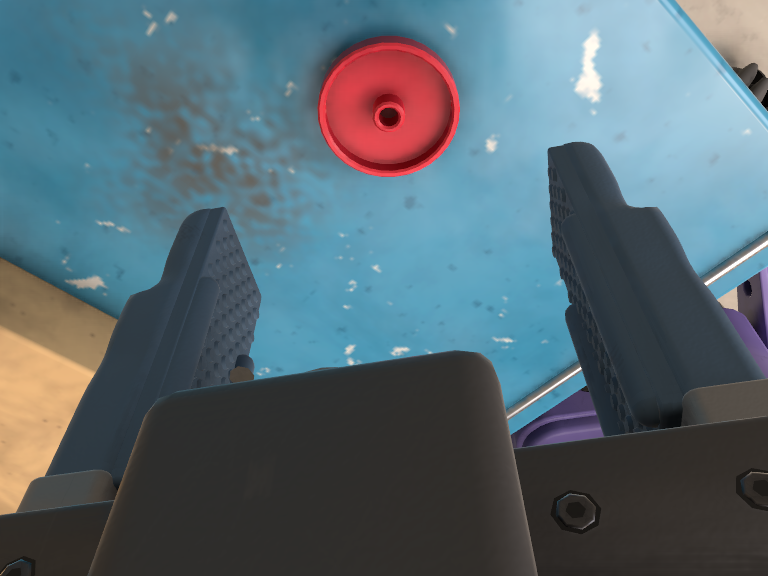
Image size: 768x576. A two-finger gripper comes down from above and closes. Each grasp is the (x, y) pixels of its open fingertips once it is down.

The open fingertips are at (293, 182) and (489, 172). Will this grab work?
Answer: No

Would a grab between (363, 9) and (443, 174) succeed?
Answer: Yes

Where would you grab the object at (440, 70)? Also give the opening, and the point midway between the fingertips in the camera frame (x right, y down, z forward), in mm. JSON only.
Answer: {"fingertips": [[283, 111], [494, 102]], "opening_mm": 63, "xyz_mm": [1, -54, 200]}

